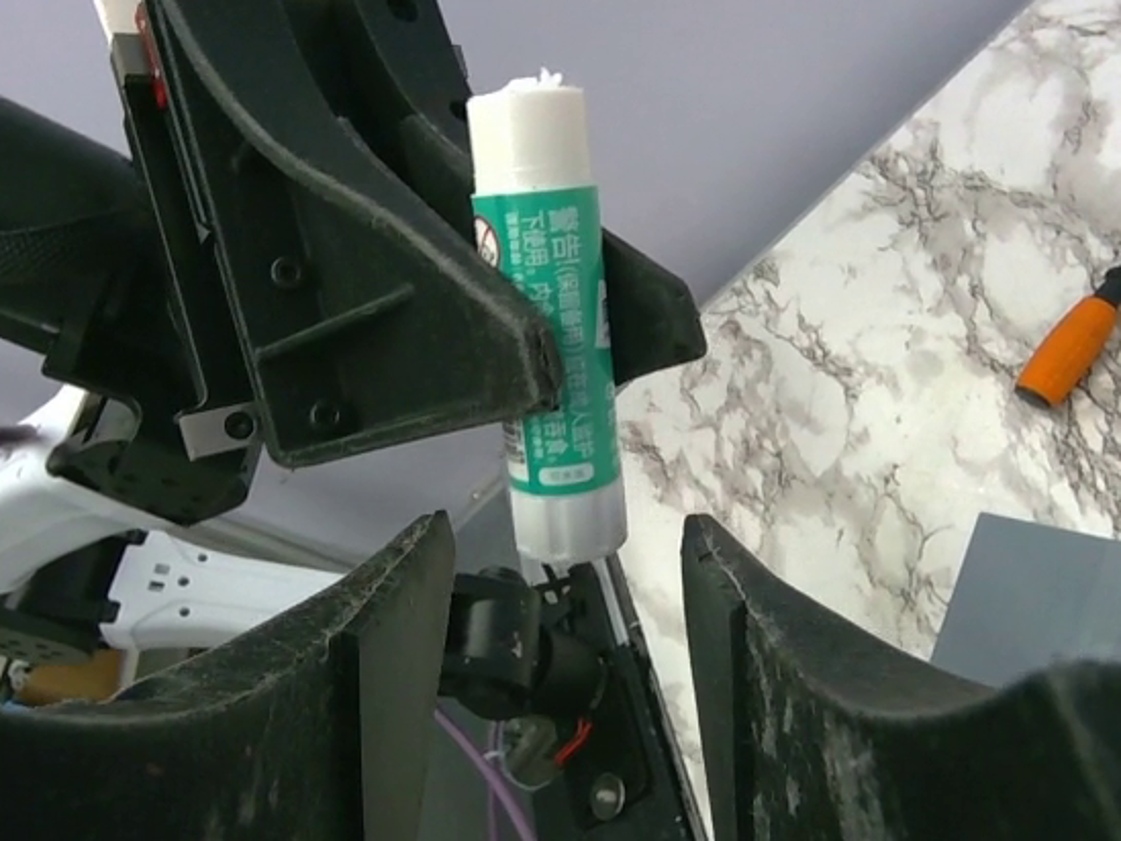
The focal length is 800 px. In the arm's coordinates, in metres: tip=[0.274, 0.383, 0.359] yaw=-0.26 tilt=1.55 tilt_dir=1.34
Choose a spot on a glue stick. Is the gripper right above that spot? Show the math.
Glue stick: pixel (538, 194)
Spot straight below the gripper: (1117, 823)
Offset right in the image ≈ 0.039 m (measured parallel to the ground, though from here the point appears left of the landing spot)
Offset up in the image ≈ 0.019 m
Image right, in the arm's axes = (cos(yaw), sin(yaw)) = (cos(-0.26), sin(-0.26)) = (0.966, -0.257)
Image up, in the arm's axes = (-sin(yaw), cos(yaw)) = (0.257, 0.966)
Move = offset right · image right + offset up · image up = 0.039 · (0.966, -0.257) + 0.019 · (0.257, 0.966) = (0.043, 0.008) m
New position = tip + move = (0.274, 0.383) + (0.043, 0.008) = (0.317, 0.391) m
Distance to move = √(0.043² + 0.008²) = 0.044 m
Lined up (within 0.02 m)? 0.044 ≥ 0.02, so no
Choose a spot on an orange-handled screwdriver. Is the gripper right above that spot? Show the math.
Orange-handled screwdriver: pixel (1064, 358)
Spot straight below the gripper: (1117, 823)
Offset right in the image ≈ 0.063 m (measured parallel to the ground, though from here the point appears left of the landing spot)
Offset up in the image ≈ 0.217 m
Image right, in the arm's axes = (cos(yaw), sin(yaw)) = (cos(-0.26), sin(-0.26)) = (0.966, -0.257)
Image up, in the arm's axes = (-sin(yaw), cos(yaw)) = (0.257, 0.966)
Move = offset right · image right + offset up · image up = 0.063 · (0.966, -0.257) + 0.217 · (0.257, 0.966) = (0.117, 0.193) m
New position = tip + move = (0.274, 0.383) + (0.117, 0.193) = (0.391, 0.576) m
Distance to move = √(0.117² + 0.193²) = 0.226 m
Lined up (within 0.02 m)? 0.226 ≥ 0.02, so no
